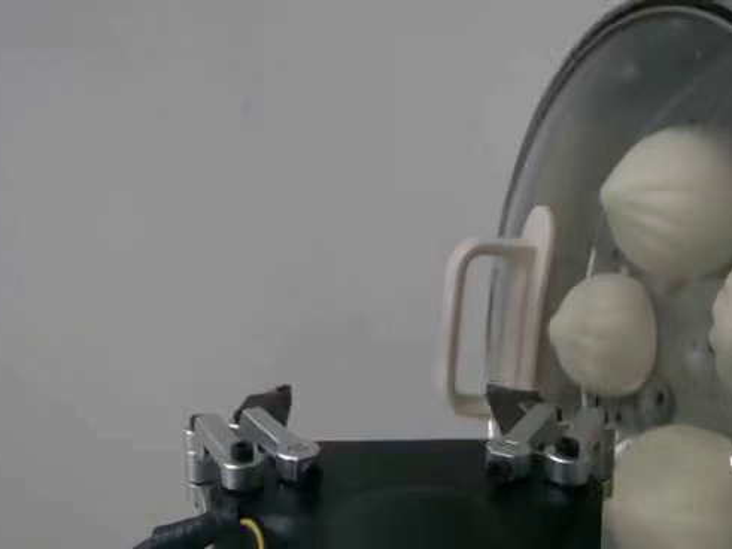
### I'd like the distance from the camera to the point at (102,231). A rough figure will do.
I'd estimate 54 centimeters.

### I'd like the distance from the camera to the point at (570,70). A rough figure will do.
I'd estimate 27 centimeters.

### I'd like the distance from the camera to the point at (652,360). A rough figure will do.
I'd estimate 28 centimeters.

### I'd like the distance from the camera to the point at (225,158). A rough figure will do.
I'd estimate 54 centimeters.

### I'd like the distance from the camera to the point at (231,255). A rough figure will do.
I'd estimate 54 centimeters.

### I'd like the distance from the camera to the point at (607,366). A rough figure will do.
I'd estimate 29 centimeters.

